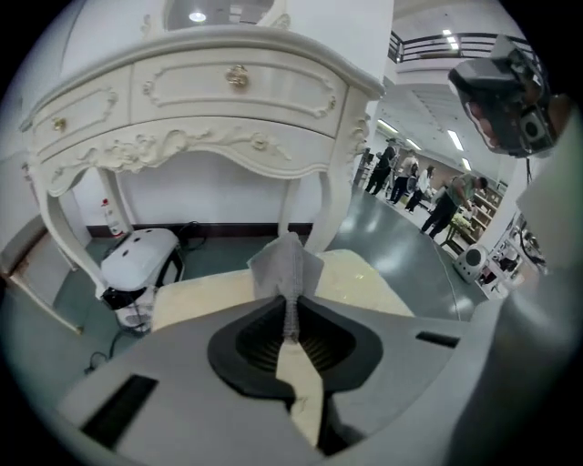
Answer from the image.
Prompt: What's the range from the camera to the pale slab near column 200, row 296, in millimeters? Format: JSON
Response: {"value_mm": 145}

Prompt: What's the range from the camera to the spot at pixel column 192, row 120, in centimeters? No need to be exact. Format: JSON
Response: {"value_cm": 16}

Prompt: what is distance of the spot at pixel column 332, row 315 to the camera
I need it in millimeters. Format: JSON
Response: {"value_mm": 72}

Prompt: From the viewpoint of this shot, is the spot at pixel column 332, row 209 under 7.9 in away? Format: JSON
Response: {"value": false}

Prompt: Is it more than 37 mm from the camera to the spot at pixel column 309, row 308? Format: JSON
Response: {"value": true}

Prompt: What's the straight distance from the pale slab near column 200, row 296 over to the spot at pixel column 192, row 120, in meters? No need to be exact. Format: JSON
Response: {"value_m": 0.26}

